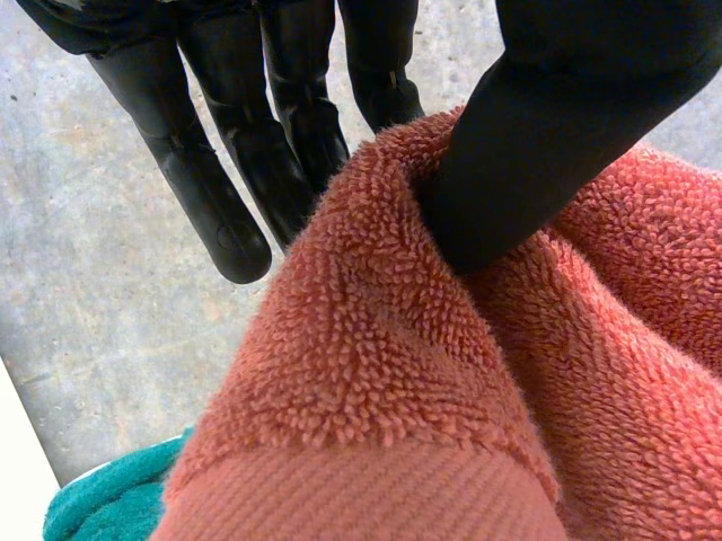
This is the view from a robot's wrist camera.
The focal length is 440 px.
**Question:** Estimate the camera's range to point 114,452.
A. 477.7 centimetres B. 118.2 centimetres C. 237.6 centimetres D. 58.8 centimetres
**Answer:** D. 58.8 centimetres

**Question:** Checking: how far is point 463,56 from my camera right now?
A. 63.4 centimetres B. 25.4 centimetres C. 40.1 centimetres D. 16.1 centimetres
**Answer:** A. 63.4 centimetres

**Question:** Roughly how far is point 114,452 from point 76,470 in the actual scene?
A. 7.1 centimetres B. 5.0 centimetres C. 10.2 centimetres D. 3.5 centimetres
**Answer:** B. 5.0 centimetres

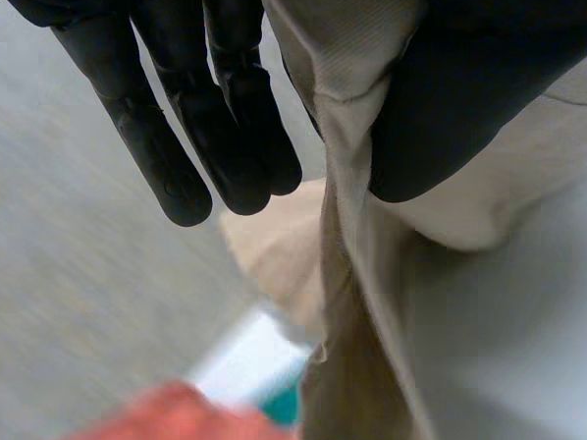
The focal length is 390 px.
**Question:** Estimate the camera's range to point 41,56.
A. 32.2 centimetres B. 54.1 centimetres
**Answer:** B. 54.1 centimetres

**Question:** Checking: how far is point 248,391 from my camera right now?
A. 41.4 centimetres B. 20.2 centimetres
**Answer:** A. 41.4 centimetres

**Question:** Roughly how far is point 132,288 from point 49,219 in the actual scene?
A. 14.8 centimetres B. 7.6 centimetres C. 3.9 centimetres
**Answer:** A. 14.8 centimetres

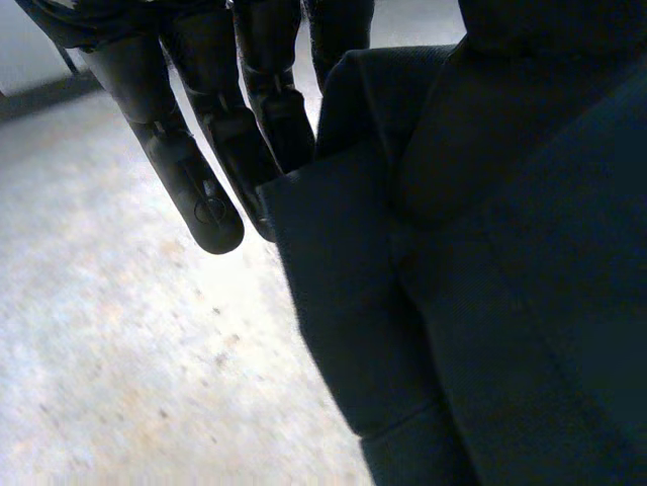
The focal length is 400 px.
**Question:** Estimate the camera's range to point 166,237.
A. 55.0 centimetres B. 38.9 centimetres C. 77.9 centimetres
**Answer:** C. 77.9 centimetres

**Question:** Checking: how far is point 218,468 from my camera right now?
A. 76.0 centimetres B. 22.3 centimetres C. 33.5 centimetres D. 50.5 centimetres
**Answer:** D. 50.5 centimetres

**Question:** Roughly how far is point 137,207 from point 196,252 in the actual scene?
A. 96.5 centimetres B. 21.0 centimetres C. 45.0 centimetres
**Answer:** B. 21.0 centimetres

